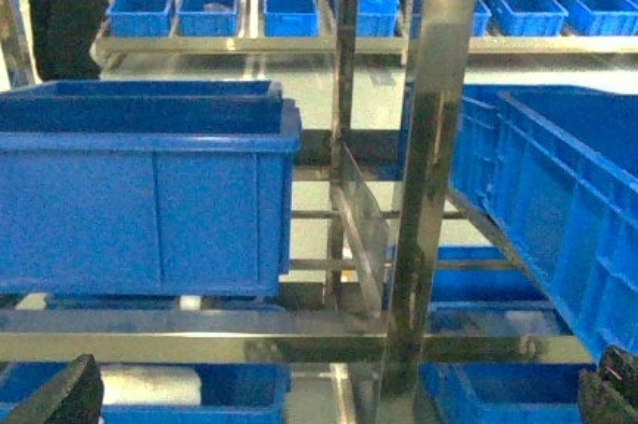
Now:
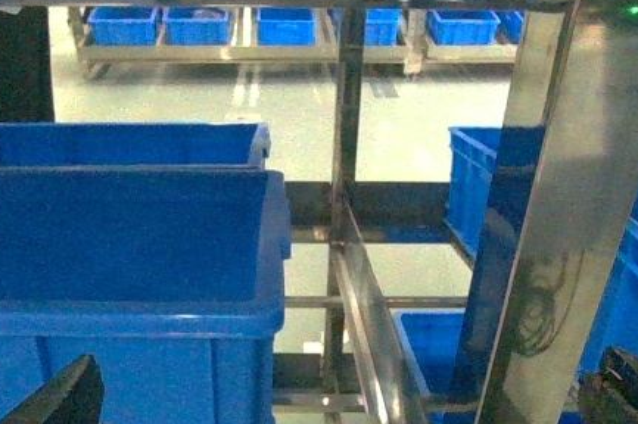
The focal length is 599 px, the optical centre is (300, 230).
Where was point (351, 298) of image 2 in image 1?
[347, 212]
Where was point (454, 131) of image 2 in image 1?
hidden
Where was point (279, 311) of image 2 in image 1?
[296, 141]
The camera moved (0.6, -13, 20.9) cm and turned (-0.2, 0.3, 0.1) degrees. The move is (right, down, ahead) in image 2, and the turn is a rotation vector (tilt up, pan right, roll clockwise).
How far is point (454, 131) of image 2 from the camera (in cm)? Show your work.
Match in image 1: hidden, so can't triangulate
Depth by eye ≈ 98.5 cm
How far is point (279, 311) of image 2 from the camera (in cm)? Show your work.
Match in image 1: (296, 141)
Lens distortion: small
Without the rotation = (296, 141) rotated by (0.2, -0.3, -0.1) degrees = (293, 139)
Parallax in y = 139 − 311 = -172 px
Pixels from centre = 139 − 230 = -91 px
Depth = (focal length × move down − pixels from centre × move ahead) ÷ parallax = (599 × (-13) − (-91) × 20.9) ÷ (-172) = (-7787 − (-1901.9)) ÷ (-172) = -5885.1 ÷ (-172) = 34.2 cm
